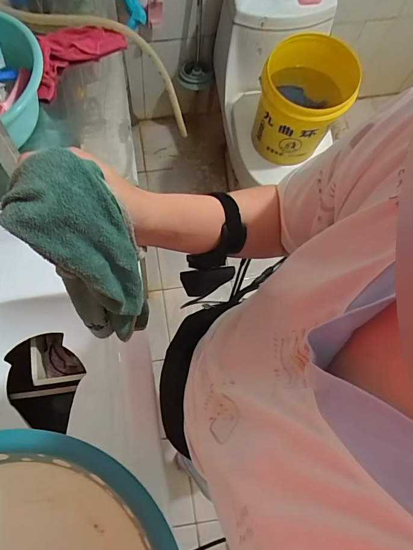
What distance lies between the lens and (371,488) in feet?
0.633

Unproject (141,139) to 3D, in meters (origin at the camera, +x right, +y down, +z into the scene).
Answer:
(-0.330, -0.652, 1.839)

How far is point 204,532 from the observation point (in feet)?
3.961

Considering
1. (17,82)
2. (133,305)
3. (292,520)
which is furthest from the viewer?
(17,82)

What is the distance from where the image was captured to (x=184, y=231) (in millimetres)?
361

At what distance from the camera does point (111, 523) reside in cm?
59.2

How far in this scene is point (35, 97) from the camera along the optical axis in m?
0.770

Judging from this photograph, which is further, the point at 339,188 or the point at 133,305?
the point at 133,305

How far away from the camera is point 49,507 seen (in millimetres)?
593

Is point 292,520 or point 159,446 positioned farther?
point 159,446

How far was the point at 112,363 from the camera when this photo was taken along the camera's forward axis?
33.17 inches

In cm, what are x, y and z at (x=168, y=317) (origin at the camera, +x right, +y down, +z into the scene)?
(-16.3, 18.2, 149.7)

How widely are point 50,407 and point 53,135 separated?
0.606 metres

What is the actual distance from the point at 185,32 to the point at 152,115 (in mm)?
460

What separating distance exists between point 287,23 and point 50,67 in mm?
826

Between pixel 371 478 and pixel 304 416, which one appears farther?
pixel 304 416

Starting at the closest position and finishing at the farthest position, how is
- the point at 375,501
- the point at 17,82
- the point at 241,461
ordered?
the point at 375,501 → the point at 241,461 → the point at 17,82

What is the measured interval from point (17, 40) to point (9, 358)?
661 millimetres

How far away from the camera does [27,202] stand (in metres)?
0.224

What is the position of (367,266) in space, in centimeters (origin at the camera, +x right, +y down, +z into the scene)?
(10.6, -0.4, 26.3)

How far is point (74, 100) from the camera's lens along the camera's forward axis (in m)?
1.350

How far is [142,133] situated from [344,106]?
1071mm

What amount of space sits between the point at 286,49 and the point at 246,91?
1.234 feet
